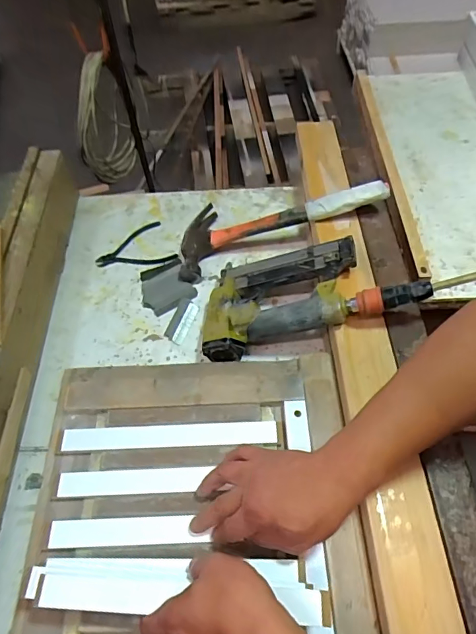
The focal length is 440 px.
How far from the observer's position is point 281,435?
475 mm

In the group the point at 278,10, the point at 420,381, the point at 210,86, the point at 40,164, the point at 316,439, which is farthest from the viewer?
the point at 278,10

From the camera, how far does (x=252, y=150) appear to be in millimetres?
1816

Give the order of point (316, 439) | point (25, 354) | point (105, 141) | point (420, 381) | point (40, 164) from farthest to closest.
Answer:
1. point (105, 141)
2. point (40, 164)
3. point (25, 354)
4. point (316, 439)
5. point (420, 381)

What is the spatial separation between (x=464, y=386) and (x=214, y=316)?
294 mm

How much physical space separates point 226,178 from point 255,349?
1327 millimetres

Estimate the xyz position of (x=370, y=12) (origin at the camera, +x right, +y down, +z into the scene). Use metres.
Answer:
(0.526, -1.210, 1.795)

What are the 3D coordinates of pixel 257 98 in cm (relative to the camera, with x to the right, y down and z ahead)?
(8.5, -96.9, 198.6)

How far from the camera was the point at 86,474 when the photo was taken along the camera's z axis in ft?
1.49

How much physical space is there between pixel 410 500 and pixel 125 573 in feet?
0.86

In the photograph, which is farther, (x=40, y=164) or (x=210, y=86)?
(x=210, y=86)

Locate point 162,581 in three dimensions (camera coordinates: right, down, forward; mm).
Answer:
(-63, 221, 366)

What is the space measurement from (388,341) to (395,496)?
168 mm

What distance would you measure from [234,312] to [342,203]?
0.20 metres

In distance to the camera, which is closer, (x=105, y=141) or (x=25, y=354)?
(x=25, y=354)

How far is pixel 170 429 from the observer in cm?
47.8

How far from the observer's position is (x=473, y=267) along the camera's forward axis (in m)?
0.64

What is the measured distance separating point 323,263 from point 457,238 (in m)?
0.27

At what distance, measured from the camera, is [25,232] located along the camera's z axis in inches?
22.77

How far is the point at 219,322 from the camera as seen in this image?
53.7 cm

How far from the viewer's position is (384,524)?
38.8 cm

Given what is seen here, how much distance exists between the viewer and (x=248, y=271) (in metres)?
0.58
